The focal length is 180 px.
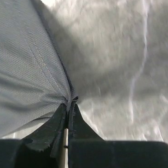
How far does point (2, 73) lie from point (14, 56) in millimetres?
24

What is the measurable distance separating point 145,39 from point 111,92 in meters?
0.050

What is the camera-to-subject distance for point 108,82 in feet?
0.495

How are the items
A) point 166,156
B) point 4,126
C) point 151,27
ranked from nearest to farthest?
point 166,156
point 151,27
point 4,126

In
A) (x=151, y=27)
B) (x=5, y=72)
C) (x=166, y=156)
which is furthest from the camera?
(x=5, y=72)

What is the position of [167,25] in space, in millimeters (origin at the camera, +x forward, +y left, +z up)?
(124, -56, 39)

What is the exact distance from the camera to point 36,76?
15.4 centimetres

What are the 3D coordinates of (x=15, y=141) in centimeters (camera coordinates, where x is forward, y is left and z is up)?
(3.3, 1.3, -1.1)

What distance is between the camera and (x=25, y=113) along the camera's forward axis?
17.8 cm

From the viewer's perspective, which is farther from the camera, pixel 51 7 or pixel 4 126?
pixel 4 126

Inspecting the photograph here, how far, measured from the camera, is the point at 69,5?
0.127 metres

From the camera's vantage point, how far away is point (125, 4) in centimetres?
12.2

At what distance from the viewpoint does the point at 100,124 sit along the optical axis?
17.4 centimetres

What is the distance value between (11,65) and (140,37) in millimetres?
107

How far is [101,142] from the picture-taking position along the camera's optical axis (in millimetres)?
34

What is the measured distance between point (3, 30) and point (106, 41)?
82 millimetres

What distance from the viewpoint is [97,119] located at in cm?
17.1

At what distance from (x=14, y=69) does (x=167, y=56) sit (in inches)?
4.83

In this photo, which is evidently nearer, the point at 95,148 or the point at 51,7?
the point at 95,148

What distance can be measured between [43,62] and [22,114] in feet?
0.210

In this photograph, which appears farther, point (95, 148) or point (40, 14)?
point (40, 14)

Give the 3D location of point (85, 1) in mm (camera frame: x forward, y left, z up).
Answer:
(125, -1, 57)

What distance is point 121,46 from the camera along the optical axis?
13.5cm
